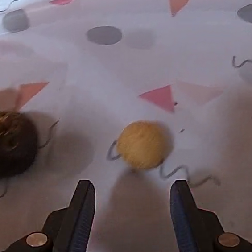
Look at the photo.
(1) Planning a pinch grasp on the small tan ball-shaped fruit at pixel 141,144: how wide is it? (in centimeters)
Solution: 2.9 centimeters
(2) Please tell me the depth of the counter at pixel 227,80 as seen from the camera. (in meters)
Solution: 0.192 meters
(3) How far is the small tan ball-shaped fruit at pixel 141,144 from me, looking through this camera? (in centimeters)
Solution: 14.7 centimeters
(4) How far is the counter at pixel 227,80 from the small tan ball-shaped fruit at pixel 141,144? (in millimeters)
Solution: 89 millimeters
